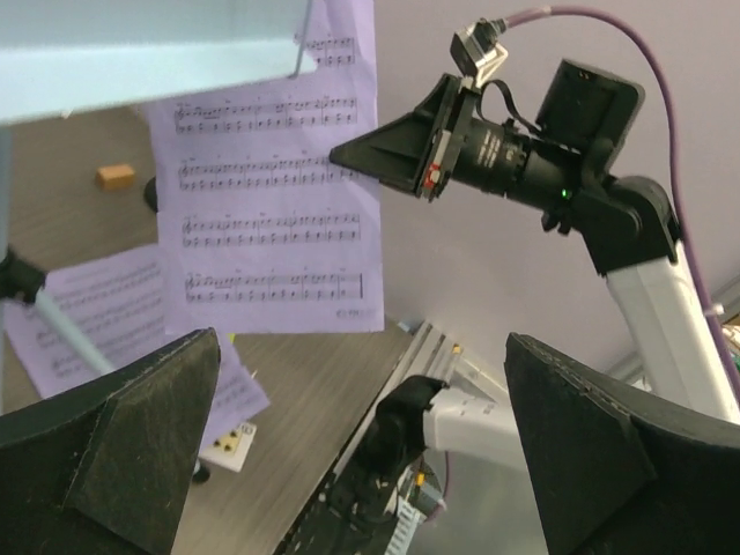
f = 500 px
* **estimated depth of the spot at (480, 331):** 89.2 cm
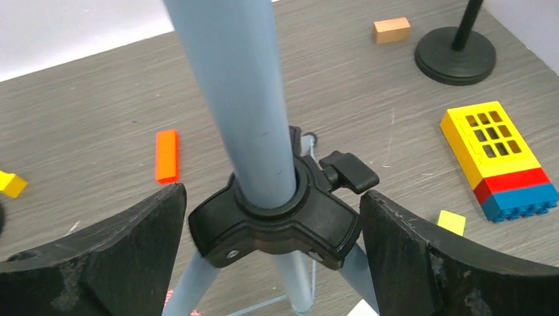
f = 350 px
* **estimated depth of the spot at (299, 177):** 13.6 cm
